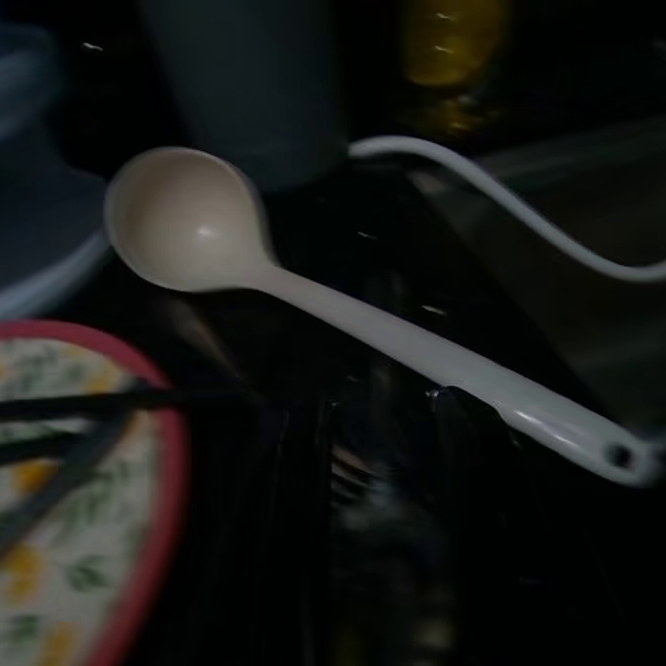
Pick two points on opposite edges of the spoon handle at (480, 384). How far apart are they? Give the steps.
Actual size ≈ 18.3 cm
Edges: (262, 271), (656, 475)
Size in pixels = sqrt((656 - 262)^2 + (475 - 271)^2) = 444 px
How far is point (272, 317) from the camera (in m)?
0.263
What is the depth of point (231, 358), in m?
0.245
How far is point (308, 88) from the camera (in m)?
0.330
